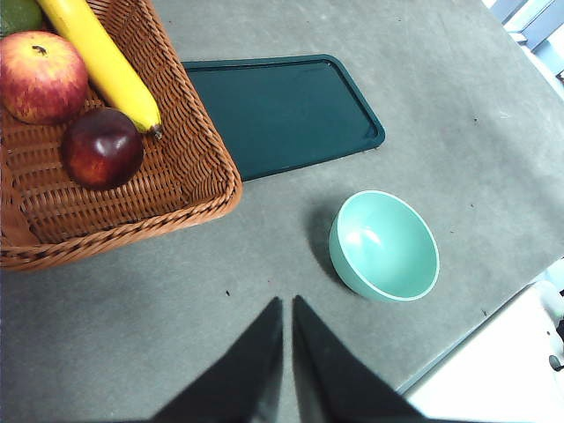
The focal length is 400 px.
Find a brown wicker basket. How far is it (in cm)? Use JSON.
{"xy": [189, 168], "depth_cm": 38.0}
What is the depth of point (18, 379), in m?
0.276
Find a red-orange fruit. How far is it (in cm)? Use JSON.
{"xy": [43, 77], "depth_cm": 31.1}
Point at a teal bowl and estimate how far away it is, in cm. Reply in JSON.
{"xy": [385, 246], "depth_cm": 46.0}
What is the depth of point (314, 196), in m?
0.466
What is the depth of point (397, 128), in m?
0.593
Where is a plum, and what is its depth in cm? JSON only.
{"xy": [101, 146], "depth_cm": 30.9}
